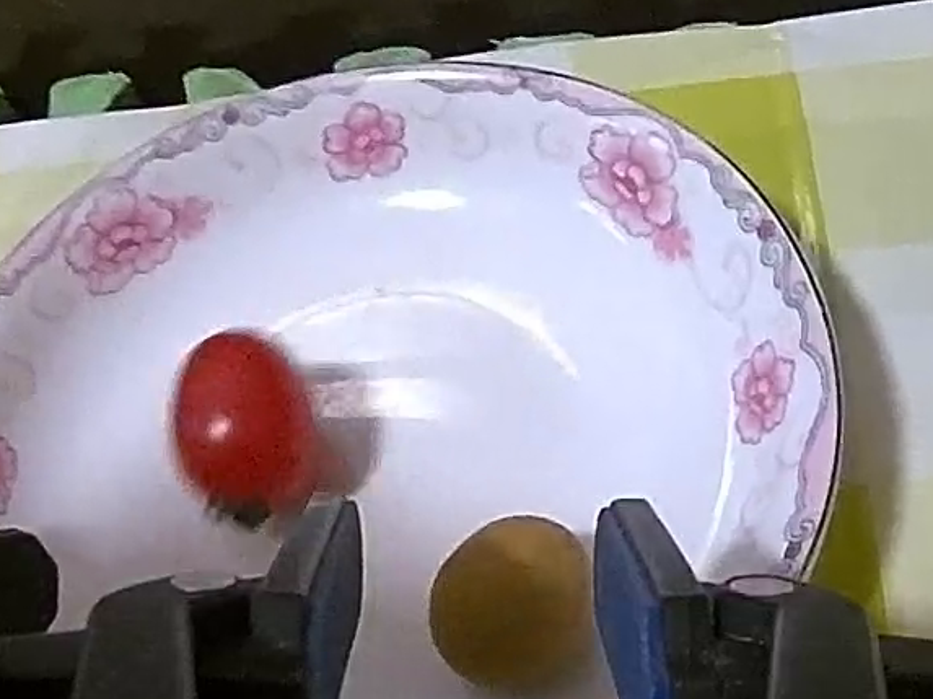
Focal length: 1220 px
To slide the tomato at (248,448) until it touches the small tan-brown round fruit at (510,595), which way, right or left, must the tomato at (248,448) be pushed as seen in the image?
right
If I put my fingers on the left side of the tomato at (248,448), from the camera's view, are they between the tomato at (248,448) and the small tan-brown round fruit at (510,595)?
no
